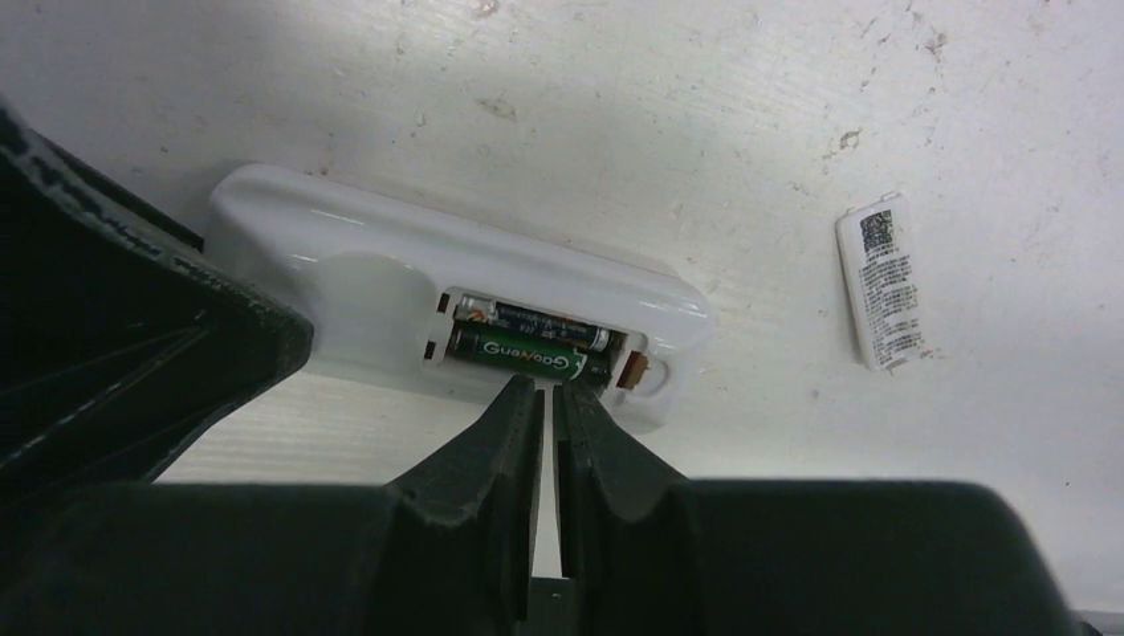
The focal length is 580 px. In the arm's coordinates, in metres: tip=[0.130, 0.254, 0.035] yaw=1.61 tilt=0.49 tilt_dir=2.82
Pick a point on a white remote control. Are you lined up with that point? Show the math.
White remote control: pixel (358, 280)
Spot straight below the gripper: (542, 375)
Error right in the image ≈ -0.044 m
Error up in the image ≈ 0.031 m
Image right, in the arm's axes = (cos(yaw), sin(yaw)) = (cos(1.61), sin(1.61)) = (-0.039, 0.999)
Image up, in the arm's axes = (-sin(yaw), cos(yaw)) = (-0.999, -0.039)
Move = error right * image right + error up * image up = -0.044 * (-0.039, 0.999) + 0.031 * (-0.999, -0.039) = (-0.029, -0.045) m
Goal = tip + move = (0.130, 0.254) + (-0.029, -0.045) = (0.101, 0.209) m
Distance to move = sqrt((-0.029)^2 + (-0.045)^2) = 0.054 m
Lined up (within 0.02 m)? 0.054 >= 0.02, so no
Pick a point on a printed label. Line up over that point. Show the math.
Printed label: pixel (887, 285)
Spot straight below the gripper: (542, 375)
Error right in the image ≈ 0.117 m
Error up in the image ≈ 0.011 m
Image right, in the arm's axes = (cos(yaw), sin(yaw)) = (cos(1.61), sin(1.61)) = (-0.039, 0.999)
Image up, in the arm's axes = (-sin(yaw), cos(yaw)) = (-0.999, -0.039)
Move = error right * image right + error up * image up = 0.117 * (-0.039, 0.999) + 0.011 * (-0.999, -0.039) = (-0.016, 0.116) m
Goal = tip + move = (0.130, 0.254) + (-0.016, 0.116) = (0.114, 0.370) m
Distance to move = sqrt((-0.016)^2 + 0.116^2) = 0.117 m
Lined up before moving (within 0.02 m)? 0.117 >= 0.02, so no
